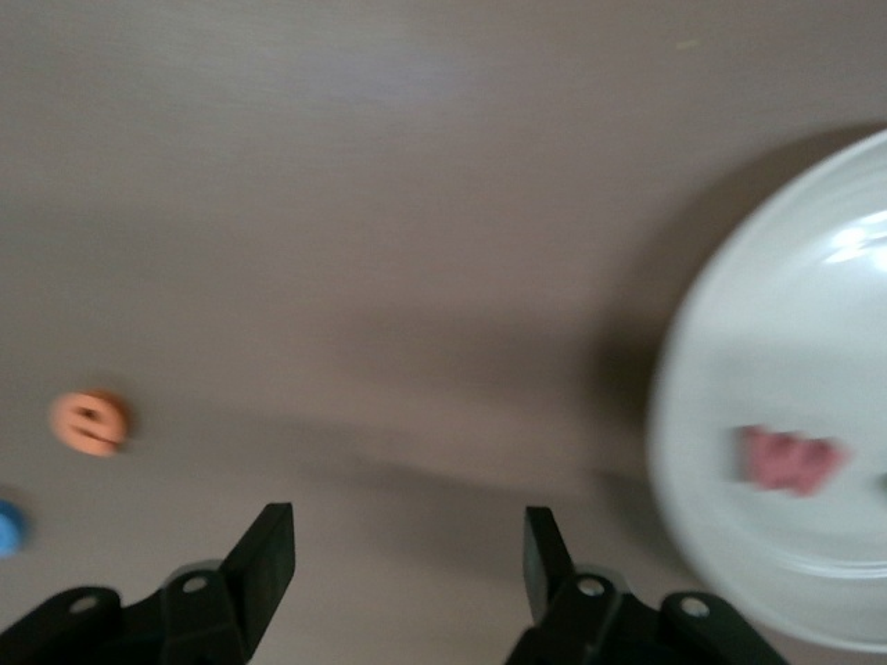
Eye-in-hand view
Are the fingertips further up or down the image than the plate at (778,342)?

Down

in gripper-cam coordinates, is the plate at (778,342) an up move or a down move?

up

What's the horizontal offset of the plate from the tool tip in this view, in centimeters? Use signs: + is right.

13.5

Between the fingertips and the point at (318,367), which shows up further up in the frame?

The point at (318,367)

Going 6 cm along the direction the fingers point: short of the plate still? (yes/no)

No

